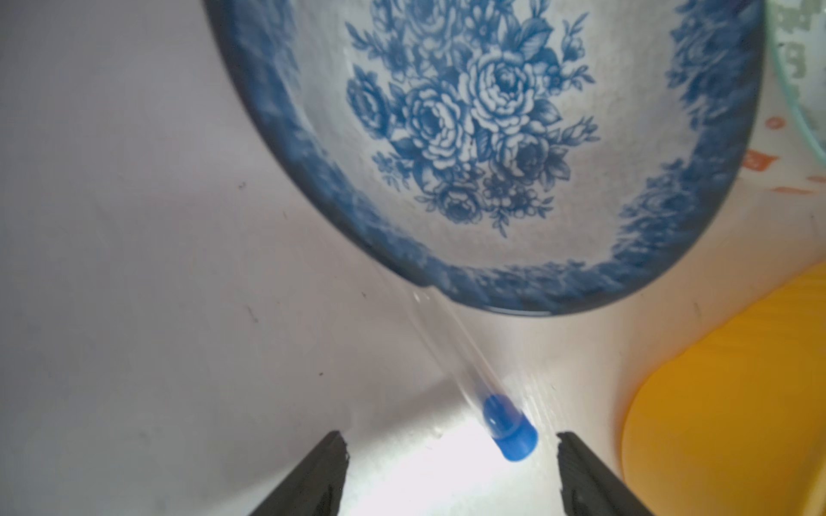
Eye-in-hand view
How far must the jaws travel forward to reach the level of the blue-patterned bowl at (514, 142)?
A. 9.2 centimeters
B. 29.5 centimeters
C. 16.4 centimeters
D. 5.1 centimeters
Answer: D
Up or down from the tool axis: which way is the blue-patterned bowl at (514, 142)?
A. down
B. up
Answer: B
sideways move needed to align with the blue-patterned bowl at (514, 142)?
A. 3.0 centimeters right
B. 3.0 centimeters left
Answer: A
